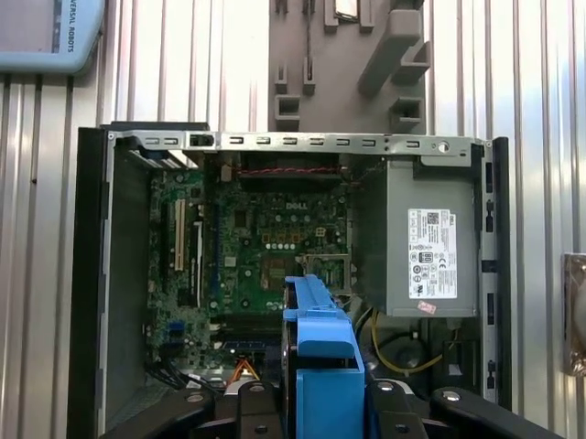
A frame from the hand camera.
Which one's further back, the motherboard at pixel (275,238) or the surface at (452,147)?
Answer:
The motherboard at pixel (275,238).
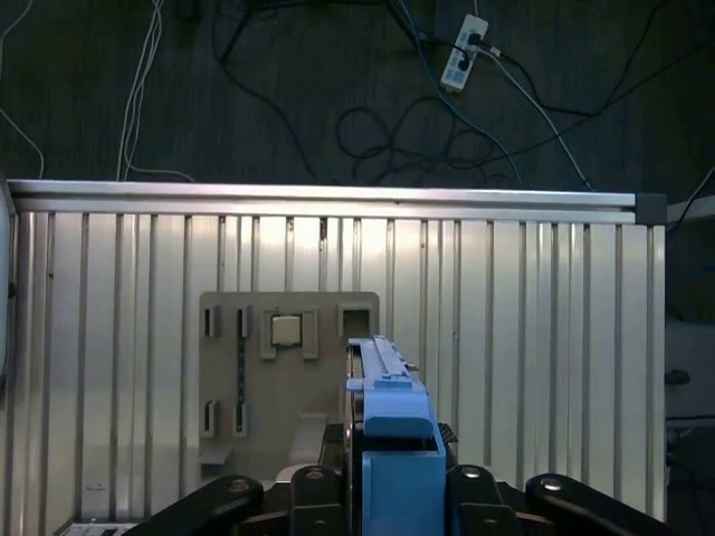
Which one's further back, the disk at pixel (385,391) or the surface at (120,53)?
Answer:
The surface at (120,53).
